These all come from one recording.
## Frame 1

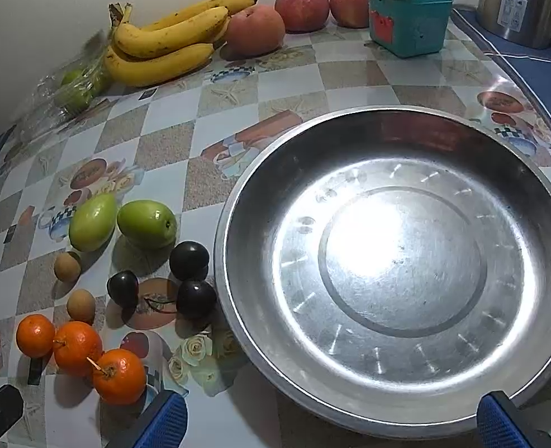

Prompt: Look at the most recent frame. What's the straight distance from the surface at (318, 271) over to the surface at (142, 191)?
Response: Estimated: 18.4 centimeters.

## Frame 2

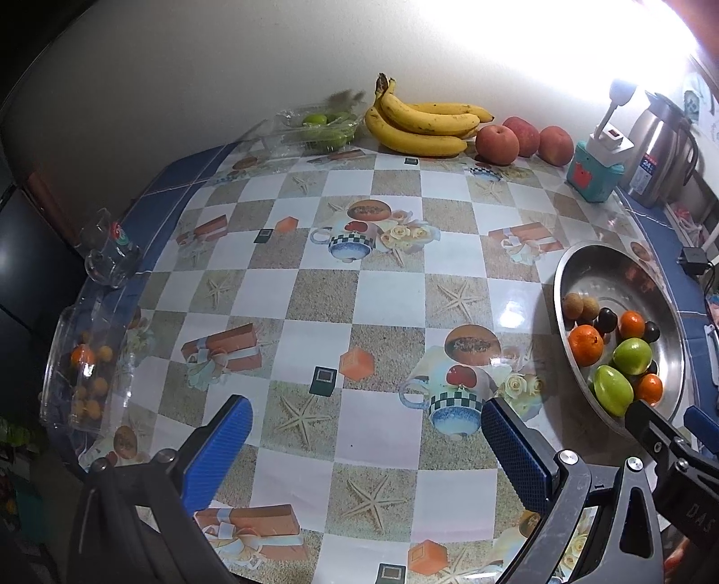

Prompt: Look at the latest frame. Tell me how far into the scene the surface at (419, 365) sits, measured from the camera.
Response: The depth is 23.0 centimeters.

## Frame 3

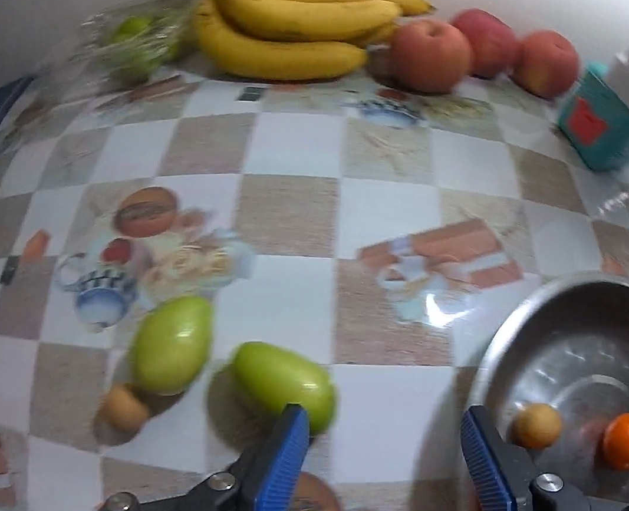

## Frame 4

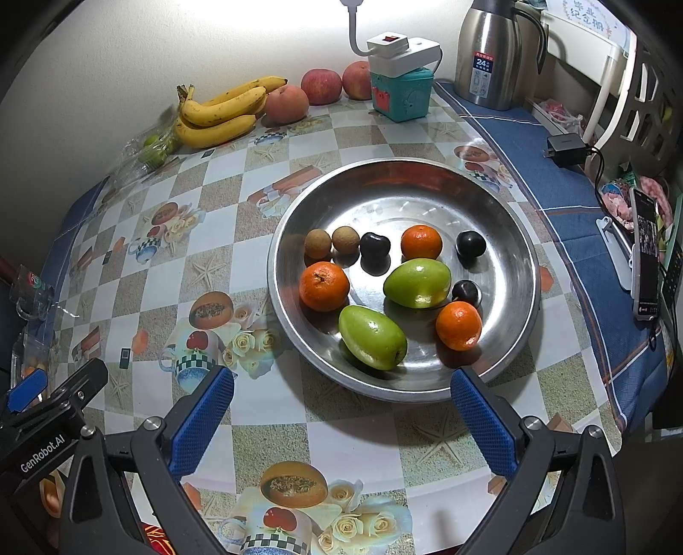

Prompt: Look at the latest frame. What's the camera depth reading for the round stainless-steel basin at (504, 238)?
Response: 21.3 centimeters from the camera.

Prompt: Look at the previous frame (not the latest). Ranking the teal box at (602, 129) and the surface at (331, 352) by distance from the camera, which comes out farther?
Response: The teal box at (602, 129).

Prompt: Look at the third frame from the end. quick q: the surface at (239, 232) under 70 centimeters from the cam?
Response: Yes.

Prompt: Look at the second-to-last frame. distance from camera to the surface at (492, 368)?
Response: About 14.8 centimeters.

